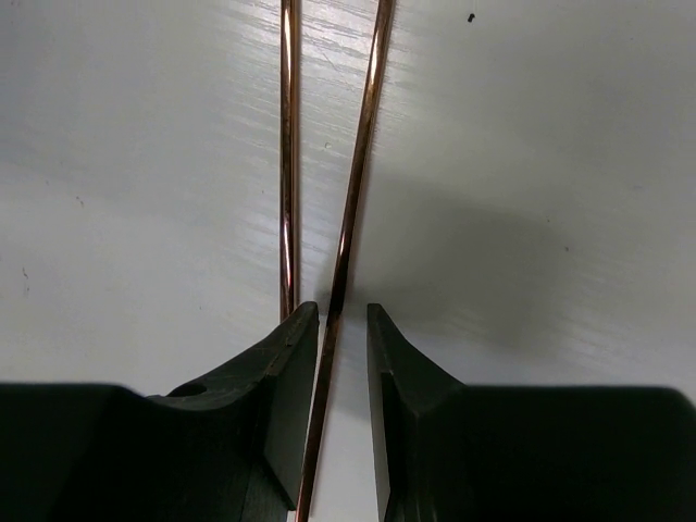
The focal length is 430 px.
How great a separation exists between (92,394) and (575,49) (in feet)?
0.403

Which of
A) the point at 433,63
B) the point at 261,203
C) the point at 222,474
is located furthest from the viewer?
the point at 261,203

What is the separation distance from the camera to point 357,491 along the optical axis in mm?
187

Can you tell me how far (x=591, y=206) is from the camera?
12.1 cm

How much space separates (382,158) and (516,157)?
0.124ft

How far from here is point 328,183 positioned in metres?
0.133

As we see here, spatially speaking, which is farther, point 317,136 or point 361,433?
point 361,433

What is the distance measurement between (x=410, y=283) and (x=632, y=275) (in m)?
0.066

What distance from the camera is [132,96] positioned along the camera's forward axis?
0.438ft

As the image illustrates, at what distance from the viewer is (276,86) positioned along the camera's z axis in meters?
0.124

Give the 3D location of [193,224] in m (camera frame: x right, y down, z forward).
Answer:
(-0.057, -0.012, 0.148)

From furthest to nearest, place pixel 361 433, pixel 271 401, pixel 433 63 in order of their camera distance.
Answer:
pixel 361 433 > pixel 433 63 > pixel 271 401

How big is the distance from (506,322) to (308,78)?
98 mm

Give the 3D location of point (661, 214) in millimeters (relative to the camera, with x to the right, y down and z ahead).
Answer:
(85, -12, 118)

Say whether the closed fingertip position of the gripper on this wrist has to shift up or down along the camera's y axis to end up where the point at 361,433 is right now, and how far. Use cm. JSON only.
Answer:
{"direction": "down", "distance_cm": 5.2}

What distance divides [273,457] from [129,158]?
11.1cm

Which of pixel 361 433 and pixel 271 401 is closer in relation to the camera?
pixel 271 401

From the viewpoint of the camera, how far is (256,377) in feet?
0.271

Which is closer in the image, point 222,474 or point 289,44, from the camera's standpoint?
point 222,474

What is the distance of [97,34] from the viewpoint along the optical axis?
12.8 cm

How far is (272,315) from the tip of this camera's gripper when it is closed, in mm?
27

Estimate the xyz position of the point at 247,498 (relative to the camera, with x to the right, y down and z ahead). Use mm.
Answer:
(-18, 40, 71)

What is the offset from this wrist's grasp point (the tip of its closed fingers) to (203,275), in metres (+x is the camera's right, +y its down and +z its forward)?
(-0.050, -0.013, 0.007)

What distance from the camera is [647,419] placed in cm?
3.2

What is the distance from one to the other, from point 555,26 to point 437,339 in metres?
0.098

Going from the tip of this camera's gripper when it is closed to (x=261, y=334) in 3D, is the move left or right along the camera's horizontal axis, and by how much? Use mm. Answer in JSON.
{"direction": "left", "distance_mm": 31}

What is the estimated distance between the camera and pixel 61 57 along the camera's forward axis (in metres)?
0.133
